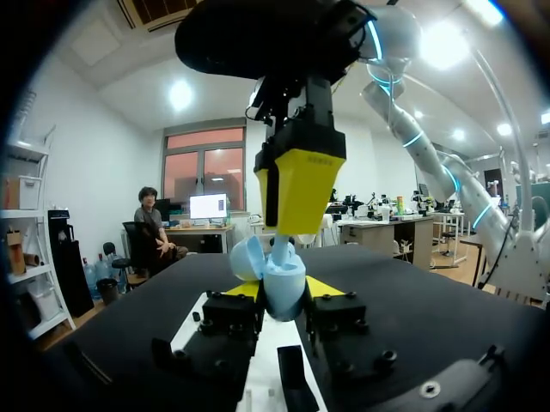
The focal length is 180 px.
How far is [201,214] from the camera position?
2.19 metres

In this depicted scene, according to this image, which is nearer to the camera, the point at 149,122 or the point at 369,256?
the point at 369,256

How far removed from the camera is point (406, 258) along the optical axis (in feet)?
4.90

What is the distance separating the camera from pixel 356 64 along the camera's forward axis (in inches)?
55.58

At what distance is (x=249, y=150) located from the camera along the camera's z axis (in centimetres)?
274.0

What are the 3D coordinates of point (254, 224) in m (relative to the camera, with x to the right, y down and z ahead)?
(-0.343, 0.177, 2.172)

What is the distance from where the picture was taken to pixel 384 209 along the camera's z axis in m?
1.52

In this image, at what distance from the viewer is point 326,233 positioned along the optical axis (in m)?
2.36

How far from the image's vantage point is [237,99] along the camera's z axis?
214.0 cm

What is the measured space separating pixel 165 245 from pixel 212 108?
80.42 inches

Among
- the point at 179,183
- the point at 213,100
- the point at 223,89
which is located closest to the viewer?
the point at 223,89

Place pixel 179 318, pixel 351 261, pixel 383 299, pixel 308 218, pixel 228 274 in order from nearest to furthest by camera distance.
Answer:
1. pixel 308 218
2. pixel 179 318
3. pixel 383 299
4. pixel 228 274
5. pixel 351 261

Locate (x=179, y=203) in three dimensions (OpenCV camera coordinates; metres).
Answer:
(-1.676, -0.096, 2.578)

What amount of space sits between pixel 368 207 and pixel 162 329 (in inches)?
102.65

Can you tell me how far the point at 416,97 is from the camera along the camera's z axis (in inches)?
66.42

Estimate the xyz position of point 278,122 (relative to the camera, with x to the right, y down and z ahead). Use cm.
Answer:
(-0.3, -6.1, 11.5)

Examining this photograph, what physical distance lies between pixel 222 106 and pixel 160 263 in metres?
2.24

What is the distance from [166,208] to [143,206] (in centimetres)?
86.6

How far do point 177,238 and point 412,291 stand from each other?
2469 millimetres

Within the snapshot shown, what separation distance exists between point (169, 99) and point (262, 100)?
2668 millimetres

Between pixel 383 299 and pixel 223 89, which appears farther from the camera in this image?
pixel 223 89

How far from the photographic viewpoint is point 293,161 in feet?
0.22

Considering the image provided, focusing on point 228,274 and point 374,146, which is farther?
point 374,146
